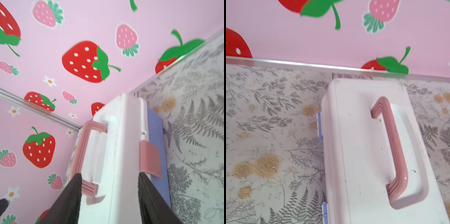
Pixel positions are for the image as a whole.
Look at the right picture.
Question: Find the distance between the white lid at (362, 164) and the camera.
A) 81 mm
B) 137 mm
C) 233 mm
D) 394 mm
Answer: C)

Question: Find the distance between the spot at pixel (299, 204) and the camera.
A) 93 mm
B) 309 mm
C) 564 mm
D) 169 mm
Answer: B)

Question: Find the distance between the spot at pixel (319, 183) and the camera.
A) 222 mm
B) 504 mm
C) 334 mm
D) 759 mm
Answer: C)

